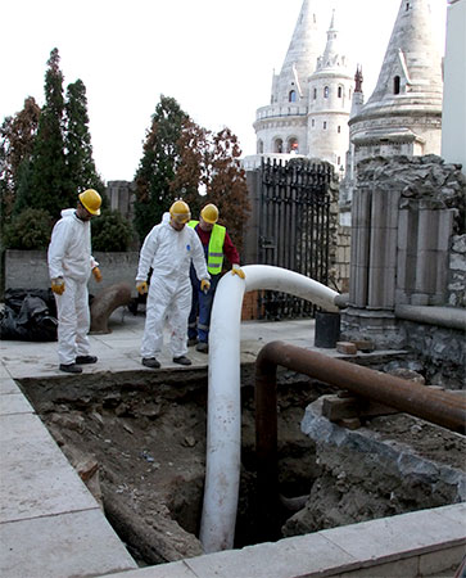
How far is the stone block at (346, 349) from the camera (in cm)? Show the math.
Endpoints: (336, 348), (358, 350)
Real size ≈ 25.2 cm
Size in pixels = √((358 - 336)² + (350 - 348)²) = 22 px
Focal length ≈ 630 px
Distance from the camera = focal length · real size / size in pixels = 630 · 25.2 / 22 = 721.6 cm
